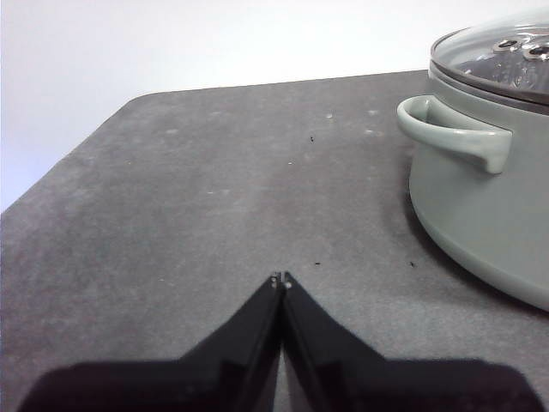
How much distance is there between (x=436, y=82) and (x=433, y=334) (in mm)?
161

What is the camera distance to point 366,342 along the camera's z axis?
0.245 meters

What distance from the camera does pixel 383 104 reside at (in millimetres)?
593

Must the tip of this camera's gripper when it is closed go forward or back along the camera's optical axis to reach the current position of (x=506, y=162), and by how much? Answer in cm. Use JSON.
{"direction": "forward", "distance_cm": 7.6}

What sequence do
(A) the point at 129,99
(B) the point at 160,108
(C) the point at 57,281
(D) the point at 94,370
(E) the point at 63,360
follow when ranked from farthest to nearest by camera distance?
(A) the point at 129,99
(B) the point at 160,108
(C) the point at 57,281
(E) the point at 63,360
(D) the point at 94,370

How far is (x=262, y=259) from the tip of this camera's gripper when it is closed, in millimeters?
189

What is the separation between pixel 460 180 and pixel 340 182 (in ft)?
0.590

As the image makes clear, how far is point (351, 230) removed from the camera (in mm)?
342

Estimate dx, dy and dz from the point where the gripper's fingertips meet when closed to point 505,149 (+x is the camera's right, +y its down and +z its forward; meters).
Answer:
(0.117, -0.057, 0.071)

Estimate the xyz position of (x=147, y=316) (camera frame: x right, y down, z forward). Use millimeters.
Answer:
(-96, 79, 282)

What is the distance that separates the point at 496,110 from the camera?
0.673ft

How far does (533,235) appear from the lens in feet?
0.695

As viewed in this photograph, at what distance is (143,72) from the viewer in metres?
0.724

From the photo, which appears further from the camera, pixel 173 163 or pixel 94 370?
pixel 173 163

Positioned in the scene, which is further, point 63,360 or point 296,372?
point 63,360

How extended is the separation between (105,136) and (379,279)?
49.3cm

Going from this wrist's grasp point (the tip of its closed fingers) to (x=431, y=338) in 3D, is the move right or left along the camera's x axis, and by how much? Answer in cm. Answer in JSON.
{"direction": "right", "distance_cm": 9.3}

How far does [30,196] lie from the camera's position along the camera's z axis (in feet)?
1.488

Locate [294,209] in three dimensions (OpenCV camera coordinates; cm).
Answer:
(1.3, 0.3, 37.7)

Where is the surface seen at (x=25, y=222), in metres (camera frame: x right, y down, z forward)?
(-0.266, 0.017, 0.408)

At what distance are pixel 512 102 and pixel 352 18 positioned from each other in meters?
0.563

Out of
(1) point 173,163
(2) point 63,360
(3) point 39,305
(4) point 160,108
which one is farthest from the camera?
(4) point 160,108

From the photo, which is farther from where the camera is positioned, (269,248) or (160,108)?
(160,108)

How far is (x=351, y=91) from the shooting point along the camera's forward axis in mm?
662

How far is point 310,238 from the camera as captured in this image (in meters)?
0.339

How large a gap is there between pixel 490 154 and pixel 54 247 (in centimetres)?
36.4

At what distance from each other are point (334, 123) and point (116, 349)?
40.5 centimetres
